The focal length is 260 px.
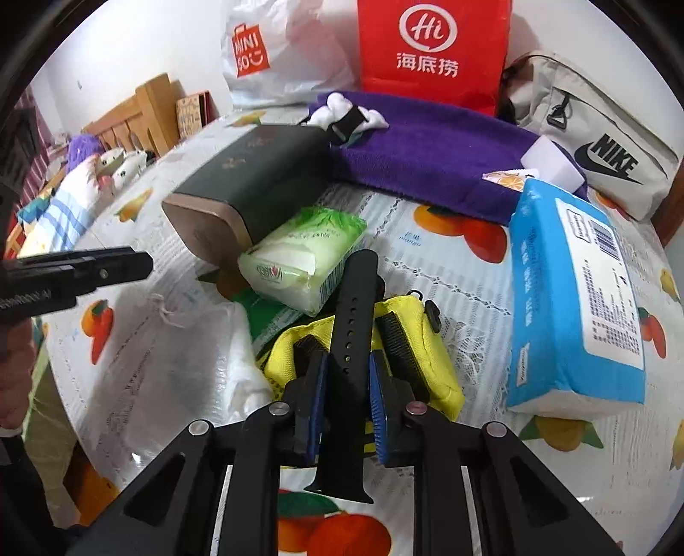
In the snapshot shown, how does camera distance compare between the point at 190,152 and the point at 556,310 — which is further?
the point at 190,152

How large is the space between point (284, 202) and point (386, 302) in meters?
0.097

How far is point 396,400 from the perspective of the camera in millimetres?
83

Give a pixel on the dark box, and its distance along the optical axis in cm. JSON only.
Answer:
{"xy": [252, 180], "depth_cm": 14.3}

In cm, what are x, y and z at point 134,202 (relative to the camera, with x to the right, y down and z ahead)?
(-29.1, -12.1, 25.6)

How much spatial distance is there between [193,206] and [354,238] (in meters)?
0.103

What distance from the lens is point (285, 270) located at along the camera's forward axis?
129mm

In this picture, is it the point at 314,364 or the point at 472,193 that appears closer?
the point at 314,364

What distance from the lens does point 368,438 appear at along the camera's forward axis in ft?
0.320

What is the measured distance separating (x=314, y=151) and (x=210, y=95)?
2.447ft

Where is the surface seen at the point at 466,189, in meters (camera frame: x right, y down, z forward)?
(0.094, -0.080, 0.182)

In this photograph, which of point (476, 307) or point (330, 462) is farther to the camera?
point (476, 307)

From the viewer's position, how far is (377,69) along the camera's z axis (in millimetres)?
312

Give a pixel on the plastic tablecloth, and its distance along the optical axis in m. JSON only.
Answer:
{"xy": [177, 273], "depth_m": 0.183}

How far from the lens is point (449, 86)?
0.282 meters

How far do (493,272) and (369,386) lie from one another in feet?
0.431

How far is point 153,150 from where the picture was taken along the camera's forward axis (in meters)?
0.757

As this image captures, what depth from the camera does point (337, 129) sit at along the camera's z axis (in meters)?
0.240

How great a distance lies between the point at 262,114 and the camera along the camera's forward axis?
36.5 centimetres
